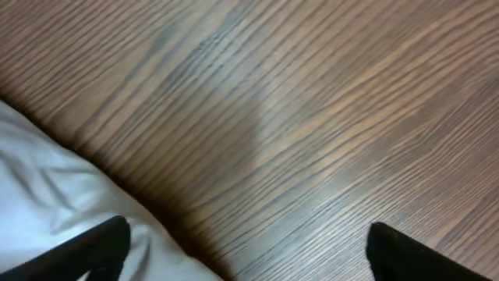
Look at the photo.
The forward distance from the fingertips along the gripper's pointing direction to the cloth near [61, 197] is 5.3 cm.
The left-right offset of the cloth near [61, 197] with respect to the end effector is 11.6 cm to the left.
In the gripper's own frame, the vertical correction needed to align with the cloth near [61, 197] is 2.7 cm down.
